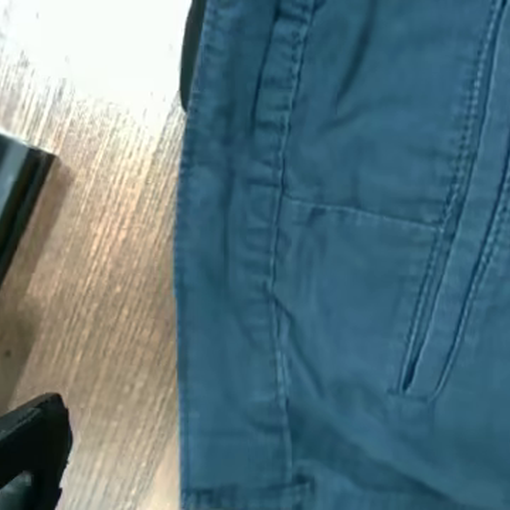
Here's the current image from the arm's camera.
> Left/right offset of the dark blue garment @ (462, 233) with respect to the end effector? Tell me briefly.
Close to 5.5 centimeters right.
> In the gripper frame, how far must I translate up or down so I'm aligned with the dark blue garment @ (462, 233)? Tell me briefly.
Should be 1.3 centimeters up.
